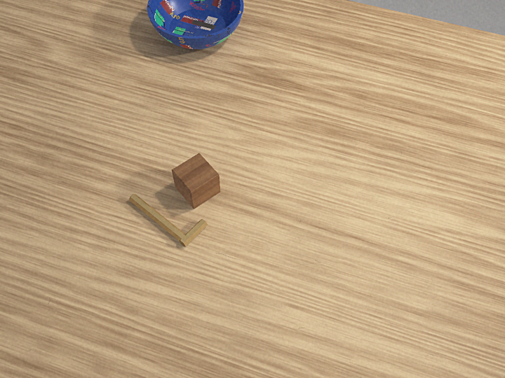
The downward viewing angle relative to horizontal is 58°.
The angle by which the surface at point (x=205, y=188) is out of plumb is 0°.
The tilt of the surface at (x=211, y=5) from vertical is 43°.
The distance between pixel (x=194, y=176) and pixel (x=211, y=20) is 19 cm.
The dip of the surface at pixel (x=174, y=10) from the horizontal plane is 47°.
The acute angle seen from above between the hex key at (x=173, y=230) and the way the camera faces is 51°.
